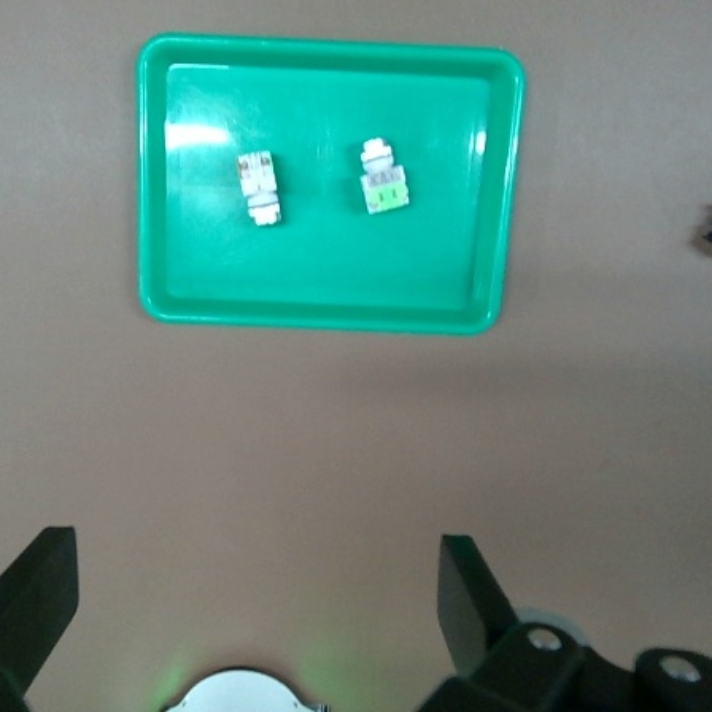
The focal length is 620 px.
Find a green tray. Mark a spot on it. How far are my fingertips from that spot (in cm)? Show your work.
Where the fingertips would meet: pixel (258, 570), depth ≈ 16.4 cm
Green tray: pixel (417, 267), depth ≈ 59.4 cm
Forward = object depth - fingertip depth = 59.4 - 16.4 = 43.0 cm
Right of the fingertips ≈ 12.6 cm
Down from the fingertips ≈ -12.9 cm
Distance = √(forward² + right² + down²) = √(43.0² + 12.6² + (-12.9)²) = 46.6 cm
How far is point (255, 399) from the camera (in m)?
0.623
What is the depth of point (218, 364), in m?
0.615
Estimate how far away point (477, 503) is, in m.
0.653
